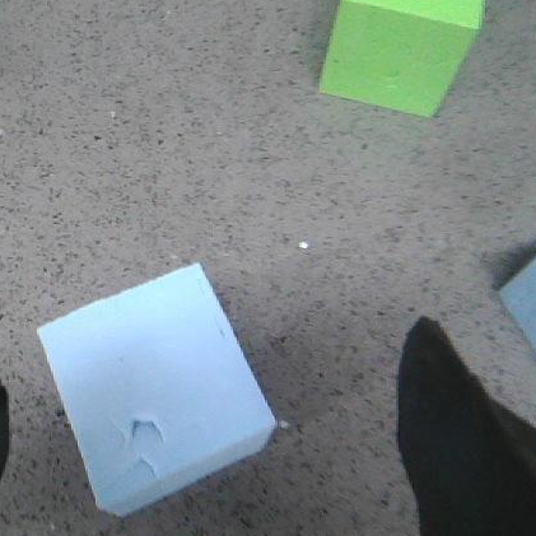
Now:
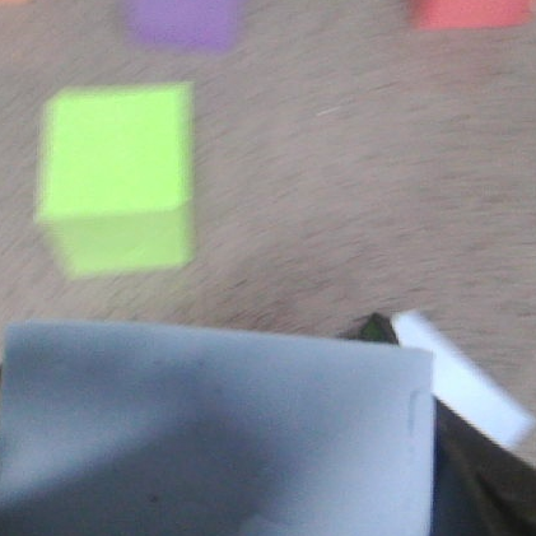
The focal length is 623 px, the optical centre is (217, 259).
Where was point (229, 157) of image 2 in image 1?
[498, 42]
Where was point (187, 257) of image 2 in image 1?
[437, 108]
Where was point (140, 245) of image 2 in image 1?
[410, 70]
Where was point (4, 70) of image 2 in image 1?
out of view
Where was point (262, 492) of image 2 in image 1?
out of view
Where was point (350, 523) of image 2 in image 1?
out of view
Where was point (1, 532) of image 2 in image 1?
out of view
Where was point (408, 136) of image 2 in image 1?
out of view
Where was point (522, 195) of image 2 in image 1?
out of view
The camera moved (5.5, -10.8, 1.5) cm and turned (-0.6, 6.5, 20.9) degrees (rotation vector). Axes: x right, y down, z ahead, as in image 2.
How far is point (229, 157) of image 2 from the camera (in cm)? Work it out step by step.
In image 1: (498, 42)
Lens distortion: small
Without the rotation = (498, 42) rotated by (0.6, -6.5, -20.9) degrees = (327, -28)
Disparity in y = -28 - 157 = -185 px
Pixels from centre = -28 - 259 = -287 px
Depth = (focal length * move down - pixels from centre * move ahead) / disparity = (623 * (-10.8) - (-287) * 1.5) / (-185) = (-6728.4 - (-430.5)) / (-185) = -6297.9 / (-185) = 34.0 cm
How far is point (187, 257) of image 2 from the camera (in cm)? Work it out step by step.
In image 1: (437, 108)
Lens distortion: small
Without the rotation = (437, 108) rotated by (0.6, -6.5, -20.9) degrees = (295, 51)
Disparity in y = 51 - 257 = -206 px
Pixels from centre = 51 - 259 = -208 px
Depth = (focal length * move down - pixels from centre * move ahead) / disparity = (623 * (-10.8) - (-208) * 1.5) / (-206) = (-6728.4 - (-312)) / (-206) = -6416.4 / (-206) = 31.1 cm
